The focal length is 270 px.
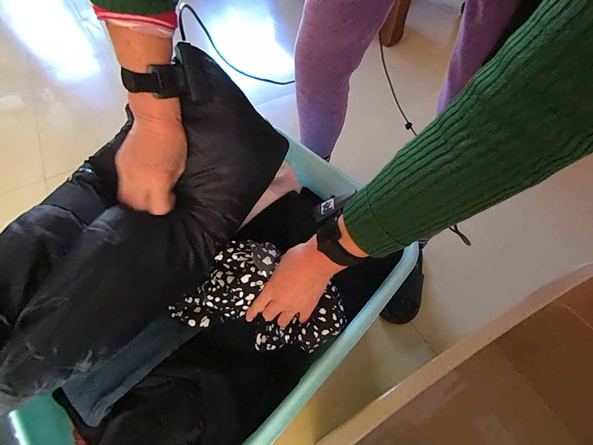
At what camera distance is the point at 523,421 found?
726 mm

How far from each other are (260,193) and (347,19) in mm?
340

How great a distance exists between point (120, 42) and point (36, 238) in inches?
8.71

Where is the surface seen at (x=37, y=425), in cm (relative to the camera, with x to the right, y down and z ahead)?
(-32.6, 25.5, 33.9)

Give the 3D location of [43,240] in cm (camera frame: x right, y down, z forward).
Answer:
(-25.4, 1.8, 27.0)

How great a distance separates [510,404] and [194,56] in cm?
112.9

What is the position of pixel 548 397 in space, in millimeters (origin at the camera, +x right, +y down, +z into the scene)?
(689, 480, 737)

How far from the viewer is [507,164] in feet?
0.685

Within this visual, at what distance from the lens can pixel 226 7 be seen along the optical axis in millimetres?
2217

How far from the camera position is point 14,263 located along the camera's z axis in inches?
9.77

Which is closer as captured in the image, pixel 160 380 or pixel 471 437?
pixel 160 380

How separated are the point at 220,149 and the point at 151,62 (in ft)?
0.463

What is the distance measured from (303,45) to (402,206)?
0.439 m

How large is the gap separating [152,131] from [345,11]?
381mm

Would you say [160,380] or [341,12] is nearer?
[160,380]

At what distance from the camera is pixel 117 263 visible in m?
0.302

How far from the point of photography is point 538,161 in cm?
19.5

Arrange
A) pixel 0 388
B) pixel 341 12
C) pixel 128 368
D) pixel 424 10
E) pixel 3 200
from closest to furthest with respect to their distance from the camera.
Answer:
pixel 0 388 < pixel 128 368 < pixel 341 12 < pixel 3 200 < pixel 424 10

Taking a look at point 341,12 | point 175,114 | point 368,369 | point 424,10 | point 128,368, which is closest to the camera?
point 175,114

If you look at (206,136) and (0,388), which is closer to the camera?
(0,388)

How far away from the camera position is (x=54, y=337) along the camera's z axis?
24.4 centimetres

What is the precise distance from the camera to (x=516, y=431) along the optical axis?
720 mm

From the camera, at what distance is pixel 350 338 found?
39.3 centimetres
